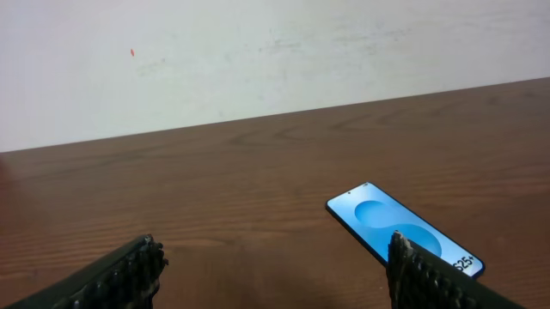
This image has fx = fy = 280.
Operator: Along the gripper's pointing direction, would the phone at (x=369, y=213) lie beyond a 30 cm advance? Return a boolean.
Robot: false
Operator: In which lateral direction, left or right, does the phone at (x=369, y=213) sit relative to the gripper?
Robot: My answer: right.
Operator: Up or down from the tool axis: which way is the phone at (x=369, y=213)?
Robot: Go down.
